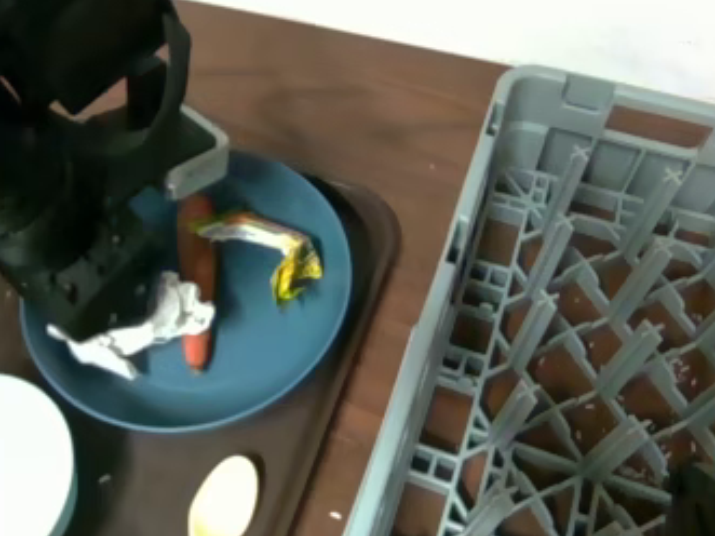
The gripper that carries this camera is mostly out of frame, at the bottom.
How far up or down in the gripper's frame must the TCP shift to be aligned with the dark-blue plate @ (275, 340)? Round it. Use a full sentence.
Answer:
For the arm to point straight at the dark-blue plate @ (275, 340), its up/down shift in the gripper's frame is 16 cm down.
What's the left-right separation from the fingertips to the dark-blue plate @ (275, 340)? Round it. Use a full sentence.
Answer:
The sideways correction needed to align the end effector with the dark-blue plate @ (275, 340) is 2 cm left.
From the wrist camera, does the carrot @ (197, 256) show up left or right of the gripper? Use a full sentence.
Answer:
The carrot @ (197, 256) lies to the gripper's left.
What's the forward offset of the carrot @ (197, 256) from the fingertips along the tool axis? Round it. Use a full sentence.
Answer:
Only counting the approach direction, the carrot @ (197, 256) is forward of the fingertip plane by 35 cm.
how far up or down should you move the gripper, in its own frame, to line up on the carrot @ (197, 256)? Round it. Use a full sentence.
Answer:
For the arm to point straight at the carrot @ (197, 256), its up/down shift in gripper coordinates is 11 cm down.
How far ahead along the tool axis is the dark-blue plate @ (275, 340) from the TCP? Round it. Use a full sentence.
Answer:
Counting only the direction the gripper points, the dark-blue plate @ (275, 340) is ahead of the jaw tips by 32 cm.
